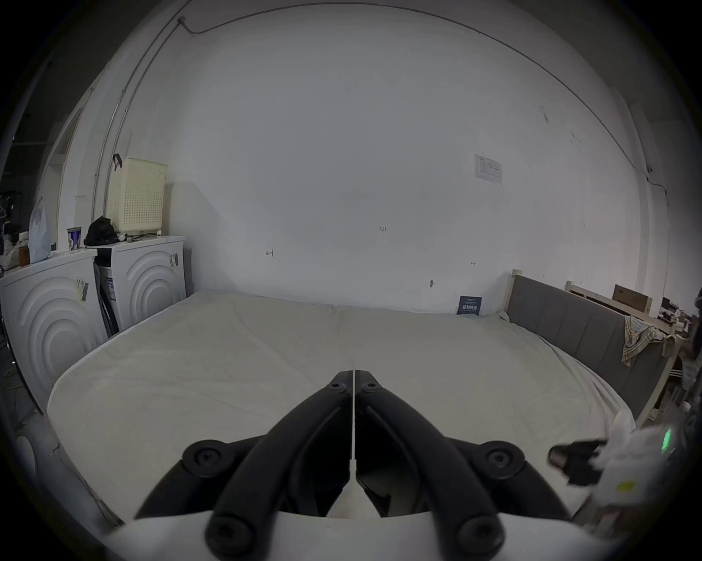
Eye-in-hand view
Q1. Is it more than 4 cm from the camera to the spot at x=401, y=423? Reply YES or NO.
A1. YES

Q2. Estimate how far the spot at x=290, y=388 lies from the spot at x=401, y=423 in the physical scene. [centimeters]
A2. 51.1 cm

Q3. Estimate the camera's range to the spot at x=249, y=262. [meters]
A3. 1.179 m

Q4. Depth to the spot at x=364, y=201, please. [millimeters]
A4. 1106 mm

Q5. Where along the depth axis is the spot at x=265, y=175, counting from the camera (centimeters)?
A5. 106.7 cm

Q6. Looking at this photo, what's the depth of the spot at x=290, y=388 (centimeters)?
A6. 48.5 cm

